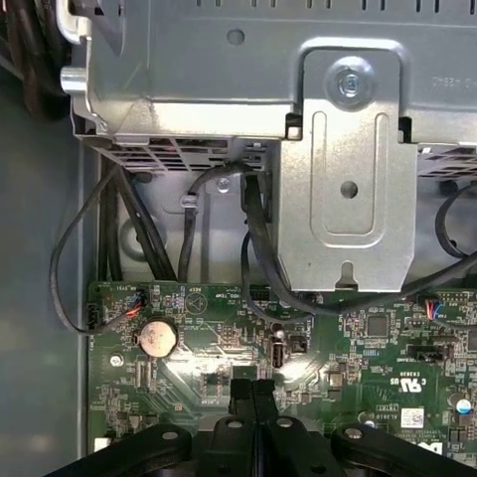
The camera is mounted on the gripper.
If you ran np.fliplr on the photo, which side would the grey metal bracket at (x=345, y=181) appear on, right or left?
Left
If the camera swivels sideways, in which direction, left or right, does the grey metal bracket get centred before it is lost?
Right
